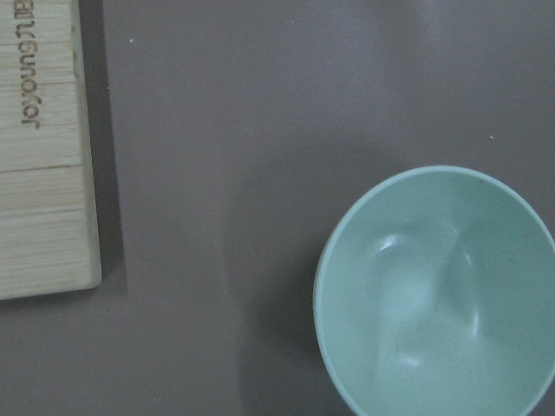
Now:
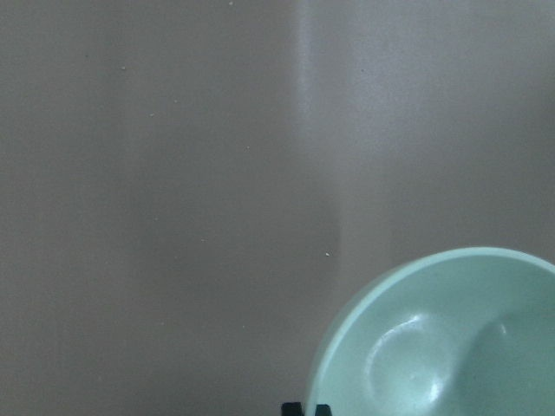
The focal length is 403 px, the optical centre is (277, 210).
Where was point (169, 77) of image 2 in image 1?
out of view
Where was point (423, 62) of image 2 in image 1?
out of view
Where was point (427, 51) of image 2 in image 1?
out of view
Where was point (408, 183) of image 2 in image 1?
out of view
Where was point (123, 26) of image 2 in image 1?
out of view
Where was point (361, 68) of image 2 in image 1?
out of view
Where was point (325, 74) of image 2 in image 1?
out of view
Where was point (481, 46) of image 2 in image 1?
out of view
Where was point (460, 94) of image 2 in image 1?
out of view
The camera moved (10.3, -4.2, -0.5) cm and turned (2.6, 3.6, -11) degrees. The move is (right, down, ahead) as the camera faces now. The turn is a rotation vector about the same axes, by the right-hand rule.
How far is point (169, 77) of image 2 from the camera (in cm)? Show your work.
In image 1: out of view, so can't triangulate
Estimated depth ≈ 27.1 cm
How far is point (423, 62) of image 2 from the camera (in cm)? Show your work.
In image 1: out of view, so can't triangulate
Estimated depth ≈ 32.2 cm
